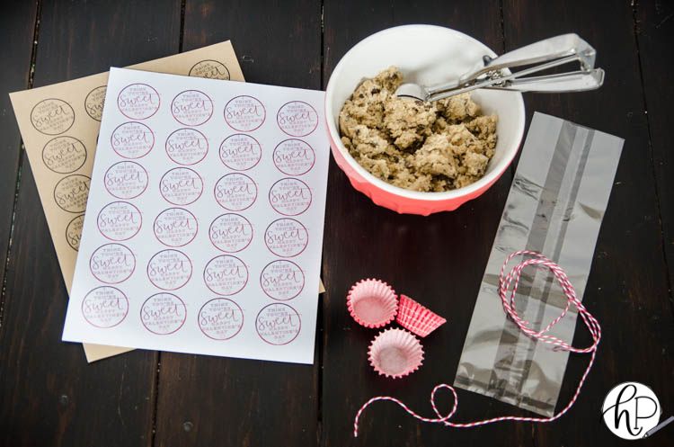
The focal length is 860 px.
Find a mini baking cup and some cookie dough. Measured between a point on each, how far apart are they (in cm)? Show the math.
Mini baking cup: at (395, 353), depth ≈ 80.0 cm
Cookie dough: at (417, 137), depth ≈ 76.8 cm
Offset in the image plane ≈ 19.9 cm
Depth offset = 80.0 − 76.8 = 3.2 cm
Straight-line distance = √(offset in the image plane² + depth offset²) = √(19.9² + 3.2²) = 20.2 cm
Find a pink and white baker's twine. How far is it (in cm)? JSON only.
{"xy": [526, 329], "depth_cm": 80.5}
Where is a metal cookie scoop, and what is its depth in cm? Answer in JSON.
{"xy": [518, 81], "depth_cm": 72.5}
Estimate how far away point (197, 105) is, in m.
0.845
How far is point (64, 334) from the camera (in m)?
0.796
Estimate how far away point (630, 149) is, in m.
0.851
